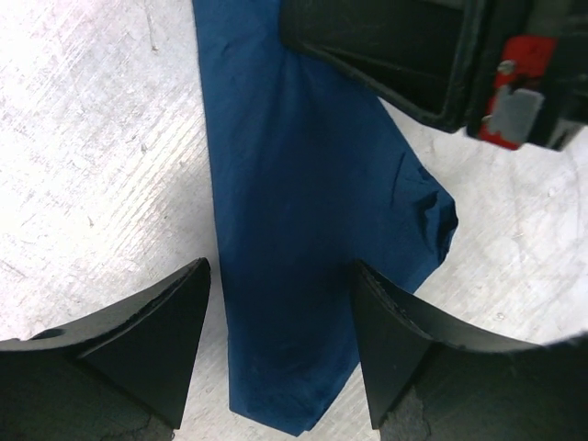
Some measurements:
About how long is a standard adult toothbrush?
A standard adult toothbrush is about 19 centimetres long.
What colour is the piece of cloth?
The cloth is dark blue.
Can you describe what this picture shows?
A folded piece of fabric lies on a pale speckled surface, with two black gripper fingers at the bottom edge and a dark object with a red and white part at the top right.
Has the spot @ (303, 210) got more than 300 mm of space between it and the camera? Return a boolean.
False
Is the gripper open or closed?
It is open.
